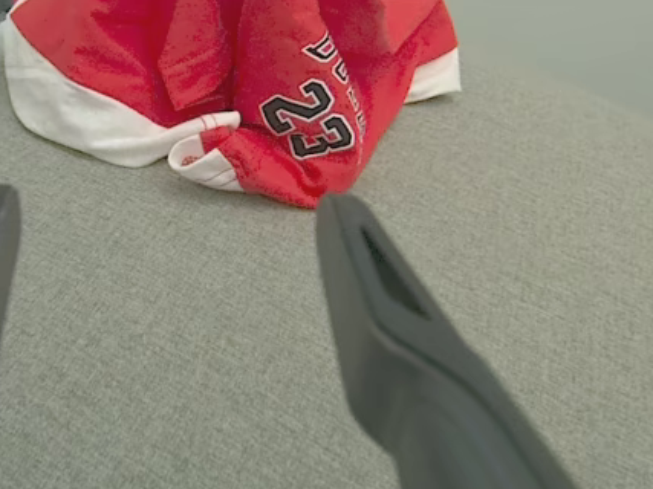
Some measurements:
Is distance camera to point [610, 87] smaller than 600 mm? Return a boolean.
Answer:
false
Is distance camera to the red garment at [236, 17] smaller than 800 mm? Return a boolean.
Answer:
true
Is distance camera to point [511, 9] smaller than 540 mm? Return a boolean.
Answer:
false
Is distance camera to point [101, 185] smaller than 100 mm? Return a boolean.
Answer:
false
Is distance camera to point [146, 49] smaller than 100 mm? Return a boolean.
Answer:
false
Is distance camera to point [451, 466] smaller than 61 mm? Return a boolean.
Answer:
false
